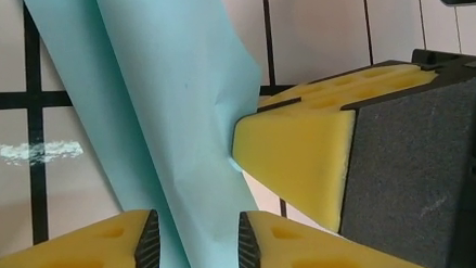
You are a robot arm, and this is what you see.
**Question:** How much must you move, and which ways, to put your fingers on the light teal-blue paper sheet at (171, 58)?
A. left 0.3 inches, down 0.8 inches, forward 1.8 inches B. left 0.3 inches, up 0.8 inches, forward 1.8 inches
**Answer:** B

